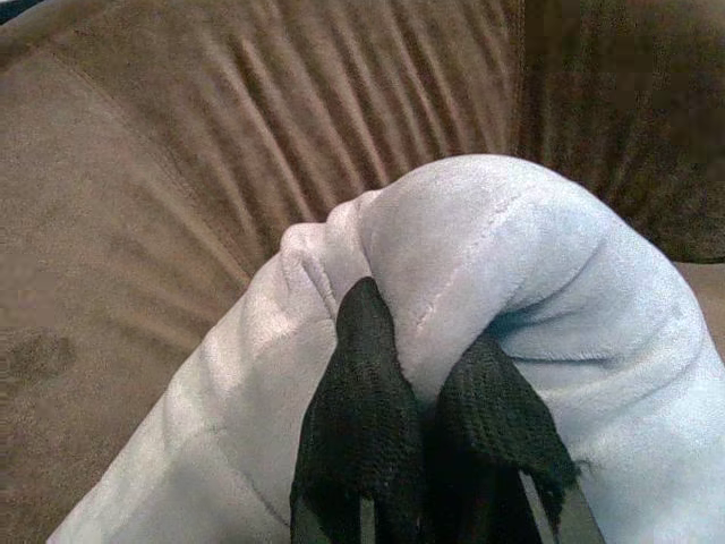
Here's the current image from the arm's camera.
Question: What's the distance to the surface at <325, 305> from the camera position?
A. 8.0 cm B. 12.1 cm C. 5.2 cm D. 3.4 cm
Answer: B

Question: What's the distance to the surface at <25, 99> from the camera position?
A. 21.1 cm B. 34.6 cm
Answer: B

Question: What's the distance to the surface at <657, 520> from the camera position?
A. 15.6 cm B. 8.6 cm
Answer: B

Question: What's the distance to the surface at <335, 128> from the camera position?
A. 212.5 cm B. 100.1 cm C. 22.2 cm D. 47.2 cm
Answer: D

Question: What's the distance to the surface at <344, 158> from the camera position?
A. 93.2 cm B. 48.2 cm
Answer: B

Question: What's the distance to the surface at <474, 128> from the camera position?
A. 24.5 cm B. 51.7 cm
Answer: B

